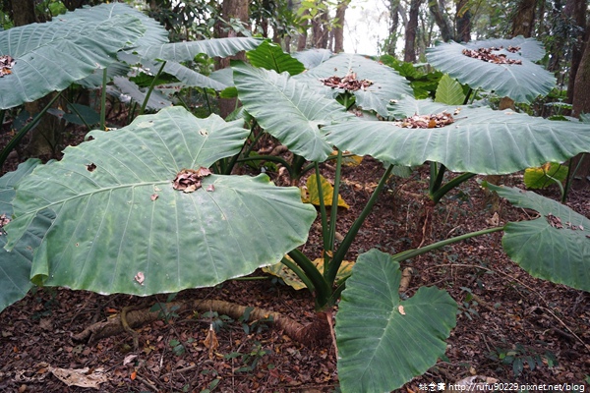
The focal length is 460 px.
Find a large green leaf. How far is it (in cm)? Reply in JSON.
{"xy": [151, 213], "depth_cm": 100.8}
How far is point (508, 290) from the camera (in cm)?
194.9
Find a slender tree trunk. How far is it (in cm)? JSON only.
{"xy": [579, 109], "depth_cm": 299.5}
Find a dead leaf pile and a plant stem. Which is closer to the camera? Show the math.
Dead leaf pile: at (493, 56), depth ≈ 188.6 cm
Plant stem: at (356, 228), depth ≈ 142.7 cm
Depths: 142.7 < 188.6
Closer to the camera: plant stem
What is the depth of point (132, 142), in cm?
117.6
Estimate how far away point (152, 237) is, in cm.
97.9
